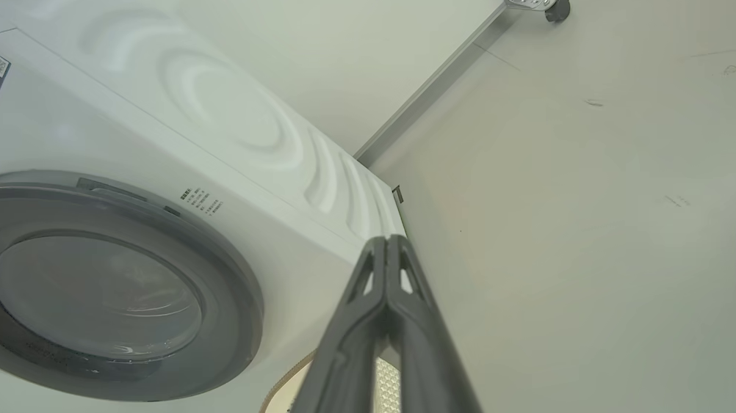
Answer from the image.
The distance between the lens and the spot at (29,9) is 417 millimetres.
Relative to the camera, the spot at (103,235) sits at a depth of 466 millimetres.
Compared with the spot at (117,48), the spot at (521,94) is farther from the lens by 313 millimetres.
